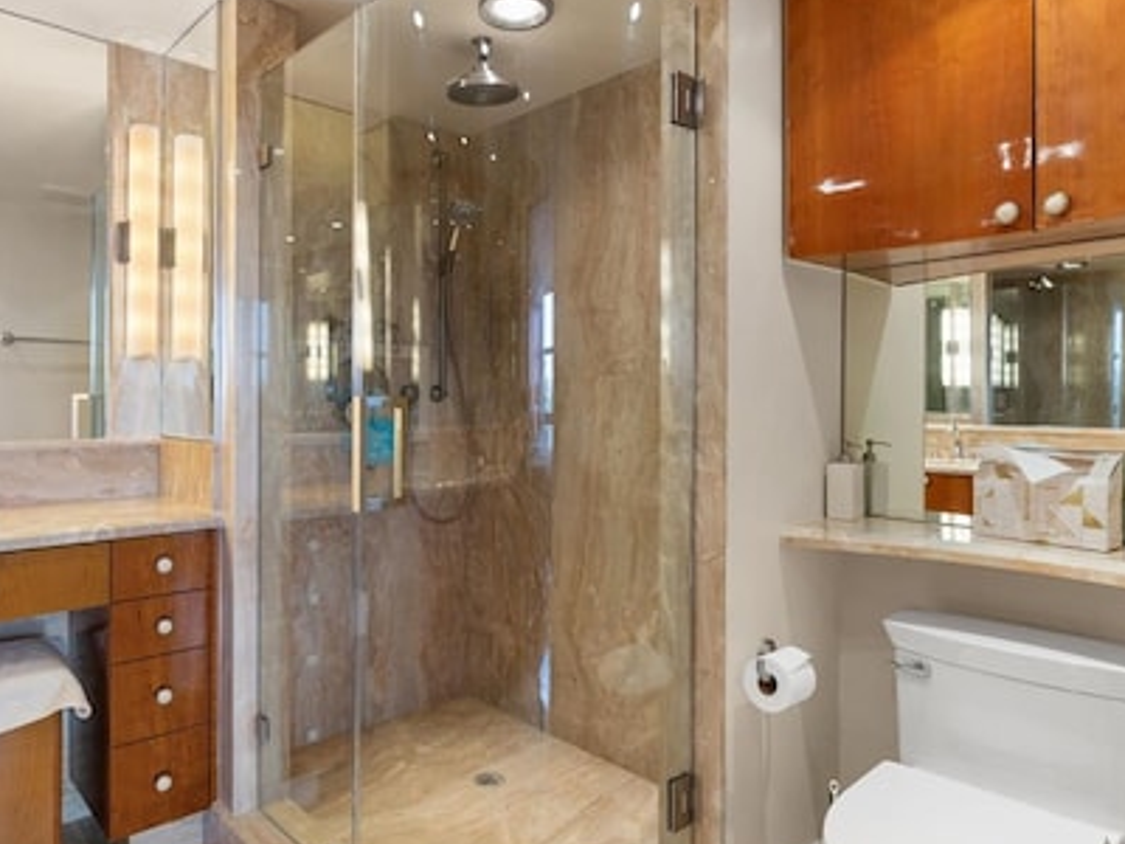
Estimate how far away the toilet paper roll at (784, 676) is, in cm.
167.1
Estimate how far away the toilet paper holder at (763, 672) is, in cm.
168.0
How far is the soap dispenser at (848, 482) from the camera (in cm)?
195.8
